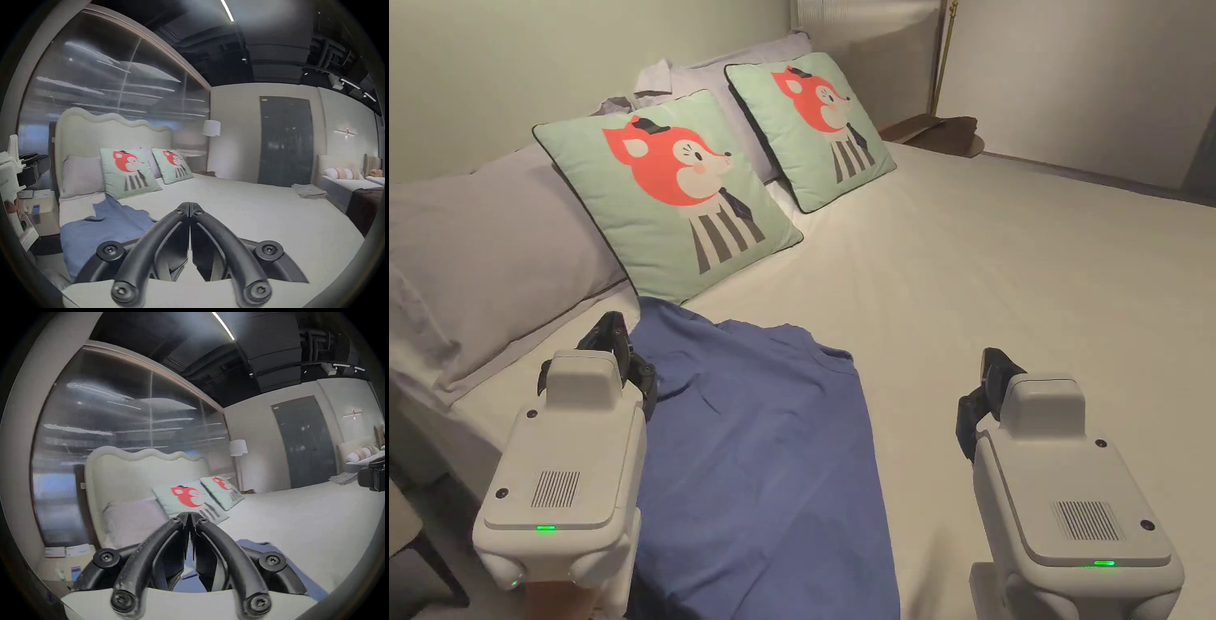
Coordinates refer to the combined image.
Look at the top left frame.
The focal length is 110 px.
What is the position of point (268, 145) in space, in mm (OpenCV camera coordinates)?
(1787, -211, 2304)

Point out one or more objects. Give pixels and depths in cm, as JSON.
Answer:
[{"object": "dark door", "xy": [286, 141], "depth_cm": 207.0}, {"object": "wavy cream headboard", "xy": [113, 127], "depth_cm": 95.3}, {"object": "white lamp", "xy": [211, 127], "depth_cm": 221.7}]

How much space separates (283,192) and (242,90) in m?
2.80

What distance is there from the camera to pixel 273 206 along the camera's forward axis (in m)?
0.57

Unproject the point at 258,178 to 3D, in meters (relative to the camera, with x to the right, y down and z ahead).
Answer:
(1.600, 0.569, 2.416)

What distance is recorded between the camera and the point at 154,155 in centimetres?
110.7

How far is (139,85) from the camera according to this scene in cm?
119.7

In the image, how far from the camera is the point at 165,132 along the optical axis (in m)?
1.61

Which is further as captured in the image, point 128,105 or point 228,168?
point 228,168

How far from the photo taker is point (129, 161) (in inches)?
29.43

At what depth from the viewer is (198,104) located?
252.3 cm

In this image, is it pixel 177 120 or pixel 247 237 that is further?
pixel 177 120

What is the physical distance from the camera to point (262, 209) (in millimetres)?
549

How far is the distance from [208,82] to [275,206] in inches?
143.62

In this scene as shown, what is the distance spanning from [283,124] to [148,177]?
9.618 ft

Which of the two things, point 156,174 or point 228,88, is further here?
point 228,88

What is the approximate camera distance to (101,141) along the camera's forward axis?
84.6cm

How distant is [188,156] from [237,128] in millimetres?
1468
